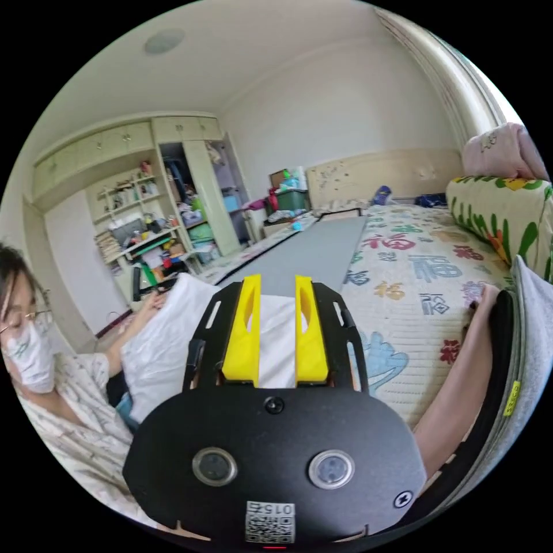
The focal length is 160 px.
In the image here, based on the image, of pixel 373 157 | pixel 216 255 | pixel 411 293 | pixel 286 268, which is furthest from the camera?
pixel 216 255

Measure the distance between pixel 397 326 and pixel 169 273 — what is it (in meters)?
3.486

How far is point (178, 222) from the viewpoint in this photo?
257.5 cm

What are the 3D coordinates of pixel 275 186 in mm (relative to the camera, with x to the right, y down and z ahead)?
(-15, -1867, 2945)

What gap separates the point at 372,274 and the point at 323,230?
2.806ft

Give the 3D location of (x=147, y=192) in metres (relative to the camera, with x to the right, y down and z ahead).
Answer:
(-2.657, -1.794, 2.406)

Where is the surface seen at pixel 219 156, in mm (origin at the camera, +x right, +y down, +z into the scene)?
(-1363, -2945, 3111)

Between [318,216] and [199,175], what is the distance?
8.437 feet

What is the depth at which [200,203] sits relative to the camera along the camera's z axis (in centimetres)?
288.6

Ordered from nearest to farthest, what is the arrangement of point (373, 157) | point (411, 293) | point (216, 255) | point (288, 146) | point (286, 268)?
point (411, 293), point (286, 268), point (373, 157), point (288, 146), point (216, 255)

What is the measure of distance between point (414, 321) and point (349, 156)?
2700mm

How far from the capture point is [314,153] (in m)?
2.224

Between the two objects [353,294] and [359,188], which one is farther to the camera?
[359,188]

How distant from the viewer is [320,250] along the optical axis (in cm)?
80.1

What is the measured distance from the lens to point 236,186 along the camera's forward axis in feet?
11.657

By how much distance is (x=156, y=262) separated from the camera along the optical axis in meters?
2.636

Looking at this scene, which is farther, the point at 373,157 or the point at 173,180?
the point at 173,180

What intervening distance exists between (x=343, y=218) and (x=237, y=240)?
2708 millimetres

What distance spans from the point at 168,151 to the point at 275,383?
410.9 cm

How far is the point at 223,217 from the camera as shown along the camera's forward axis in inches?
130.64

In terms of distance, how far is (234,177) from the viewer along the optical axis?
338.1 centimetres

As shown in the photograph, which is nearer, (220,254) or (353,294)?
(353,294)

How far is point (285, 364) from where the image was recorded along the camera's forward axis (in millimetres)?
285
